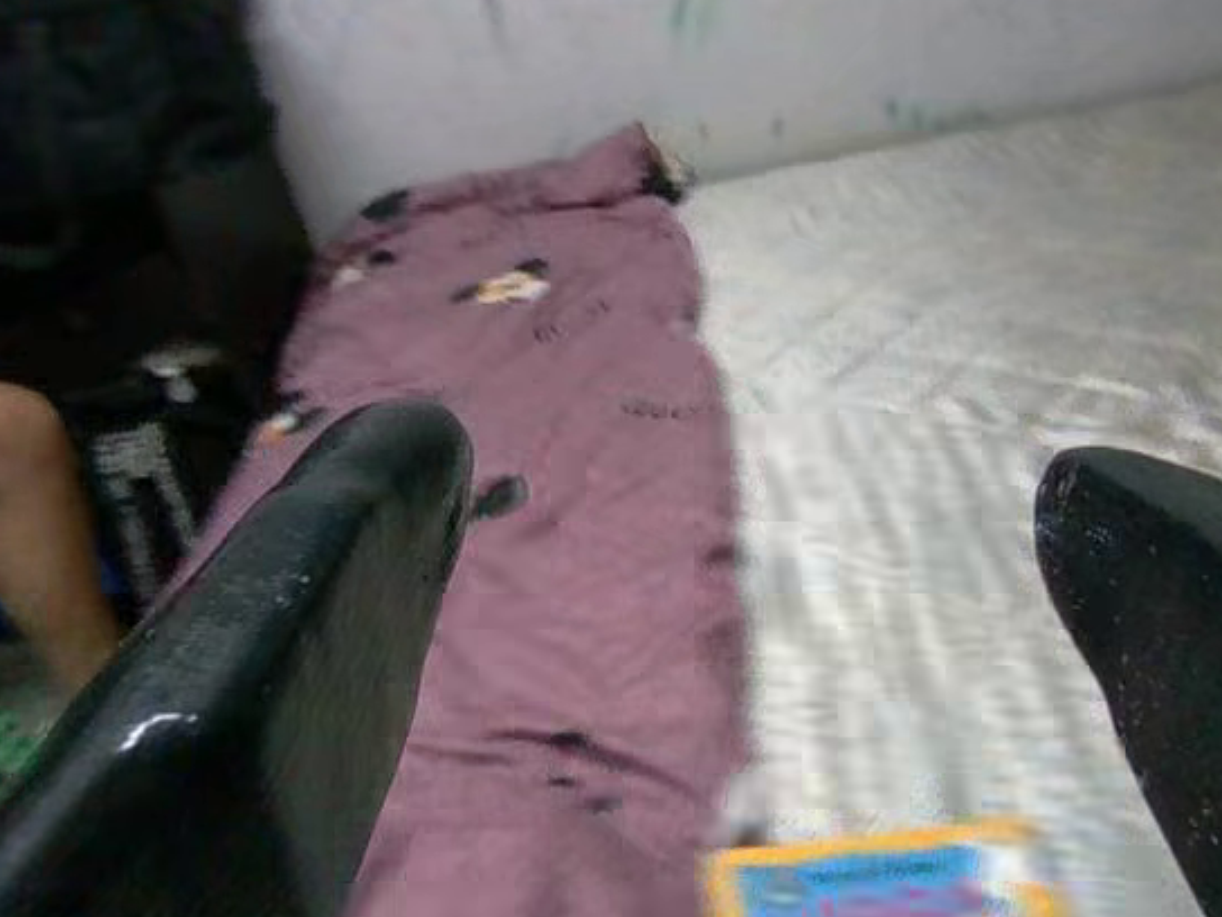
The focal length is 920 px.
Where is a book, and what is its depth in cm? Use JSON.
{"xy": [955, 886], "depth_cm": 44.0}
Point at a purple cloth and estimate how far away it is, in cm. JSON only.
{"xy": [576, 740], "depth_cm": 53.0}
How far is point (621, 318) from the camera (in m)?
1.015
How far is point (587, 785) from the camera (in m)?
0.509
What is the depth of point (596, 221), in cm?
128.9
